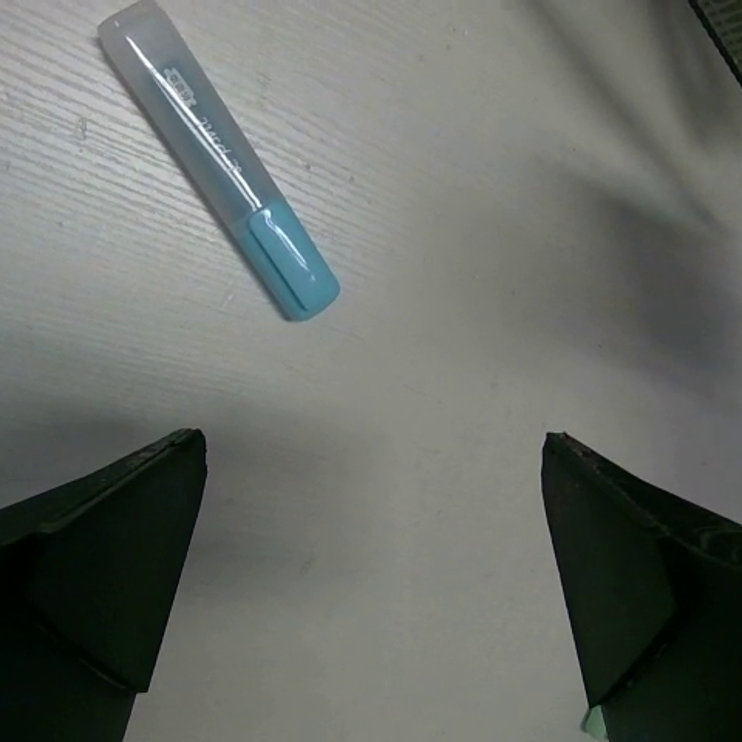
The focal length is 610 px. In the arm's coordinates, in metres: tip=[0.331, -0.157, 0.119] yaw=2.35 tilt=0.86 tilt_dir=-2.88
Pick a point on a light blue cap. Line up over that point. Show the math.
Light blue cap: at (282, 254)
Where the gripper would land: (247, 381)
Offset right in the picture ≈ 0.010 m
Offset up in the picture ≈ 0.050 m
Picture right, in the arm's axes = (cos(yaw), sin(yaw)) = (cos(2.35), sin(2.35)) = (-0.703, 0.711)
Picture up, in the arm's axes = (-sin(yaw), cos(yaw)) = (-0.711, -0.703)
Move = offset right × picture right + offset up × picture up = 0.010 × (-0.703, 0.711) + 0.050 × (-0.711, -0.703) = (-0.043, -0.028) m
New position = tip + move = (0.331, -0.157) + (-0.043, -0.028) = (0.288, -0.185) m
Length of the move = √((-0.043)² + (-0.028)²) = 0.051 m
Lined up before the move (within 0.02 m)? 0.051 ≥ 0.02, so no
